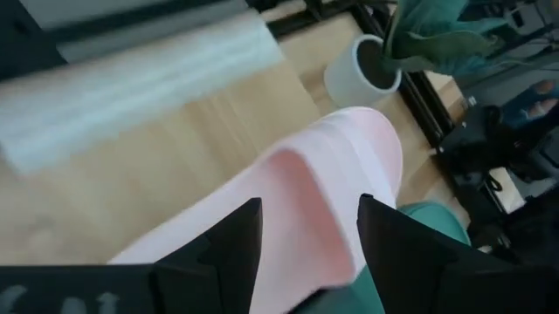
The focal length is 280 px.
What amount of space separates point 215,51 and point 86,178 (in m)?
0.127

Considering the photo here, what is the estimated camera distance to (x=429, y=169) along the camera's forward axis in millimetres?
535

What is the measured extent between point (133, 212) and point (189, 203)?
0.034 m

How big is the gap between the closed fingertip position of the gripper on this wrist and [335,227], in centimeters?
7.0

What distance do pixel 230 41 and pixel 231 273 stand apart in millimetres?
205

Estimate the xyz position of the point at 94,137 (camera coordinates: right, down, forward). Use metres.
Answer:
(-0.114, -0.014, 0.171)

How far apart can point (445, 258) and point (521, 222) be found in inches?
17.89

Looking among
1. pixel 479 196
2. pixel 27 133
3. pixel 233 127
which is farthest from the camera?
pixel 479 196

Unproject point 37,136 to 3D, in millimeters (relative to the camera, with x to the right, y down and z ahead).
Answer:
(-139, -13, 158)

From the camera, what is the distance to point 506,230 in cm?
40.4

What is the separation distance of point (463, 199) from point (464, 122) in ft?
0.514

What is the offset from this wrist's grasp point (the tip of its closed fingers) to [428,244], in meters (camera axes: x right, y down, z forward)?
(0.025, 0.001, -0.043)

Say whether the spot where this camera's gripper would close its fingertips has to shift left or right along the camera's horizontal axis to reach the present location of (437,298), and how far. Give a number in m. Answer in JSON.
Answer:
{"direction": "right", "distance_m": 0.023}

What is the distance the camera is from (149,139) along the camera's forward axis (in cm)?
18.5

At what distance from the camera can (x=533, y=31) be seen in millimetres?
2077

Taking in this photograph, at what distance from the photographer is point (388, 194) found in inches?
7.87

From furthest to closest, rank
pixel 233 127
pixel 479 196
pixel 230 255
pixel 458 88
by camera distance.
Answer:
pixel 458 88, pixel 479 196, pixel 233 127, pixel 230 255

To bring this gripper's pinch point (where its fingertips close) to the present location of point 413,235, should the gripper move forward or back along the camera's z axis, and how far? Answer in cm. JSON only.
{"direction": "back", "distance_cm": 3.7}

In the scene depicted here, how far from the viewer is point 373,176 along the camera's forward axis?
19.1cm

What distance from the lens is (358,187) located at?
0.179 m

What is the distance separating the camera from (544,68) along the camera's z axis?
1.428 meters

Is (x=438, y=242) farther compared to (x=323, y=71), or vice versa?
(x=323, y=71)

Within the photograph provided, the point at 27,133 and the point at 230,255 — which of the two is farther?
the point at 27,133

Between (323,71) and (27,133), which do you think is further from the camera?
(323,71)

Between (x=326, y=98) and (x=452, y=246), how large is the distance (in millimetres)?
412

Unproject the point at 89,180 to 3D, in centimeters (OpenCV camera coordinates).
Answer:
(-11.4, 1.2, 16.5)

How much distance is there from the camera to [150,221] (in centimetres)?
17.6
